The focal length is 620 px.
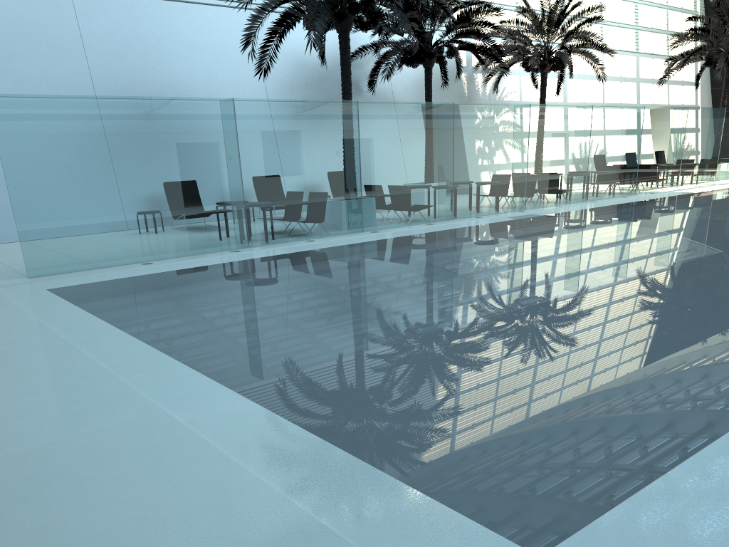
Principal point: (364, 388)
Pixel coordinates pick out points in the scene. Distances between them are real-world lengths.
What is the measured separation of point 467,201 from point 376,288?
8362mm

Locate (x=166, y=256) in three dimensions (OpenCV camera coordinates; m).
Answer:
(-3.54, -2.36, 11.08)

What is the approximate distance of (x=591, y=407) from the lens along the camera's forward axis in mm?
4192

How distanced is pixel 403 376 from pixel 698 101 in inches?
1490

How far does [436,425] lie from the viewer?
401 cm

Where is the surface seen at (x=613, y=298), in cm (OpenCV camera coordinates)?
(285, -104, 711)

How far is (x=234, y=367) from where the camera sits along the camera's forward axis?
5300 millimetres

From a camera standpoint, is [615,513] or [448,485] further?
[448,485]

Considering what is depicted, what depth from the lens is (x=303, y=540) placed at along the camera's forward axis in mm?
2794

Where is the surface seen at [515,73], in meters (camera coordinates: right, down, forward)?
(6.12, -12.76, 25.12)

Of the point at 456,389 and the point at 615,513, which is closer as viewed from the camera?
the point at 615,513

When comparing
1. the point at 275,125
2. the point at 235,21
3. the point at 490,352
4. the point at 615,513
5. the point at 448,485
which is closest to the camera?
the point at 615,513

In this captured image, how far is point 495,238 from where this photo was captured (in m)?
12.1

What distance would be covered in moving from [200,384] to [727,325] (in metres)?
4.88

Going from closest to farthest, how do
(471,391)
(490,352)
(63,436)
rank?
(63,436), (471,391), (490,352)

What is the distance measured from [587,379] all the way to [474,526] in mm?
2228

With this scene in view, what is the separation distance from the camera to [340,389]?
15.5 ft

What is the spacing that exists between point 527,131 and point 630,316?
11.7 metres

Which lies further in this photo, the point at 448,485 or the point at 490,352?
the point at 490,352

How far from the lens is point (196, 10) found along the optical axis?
17115 mm

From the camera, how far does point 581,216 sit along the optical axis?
1535 centimetres

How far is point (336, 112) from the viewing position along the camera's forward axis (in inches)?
493

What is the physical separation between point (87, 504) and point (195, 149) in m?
9.25
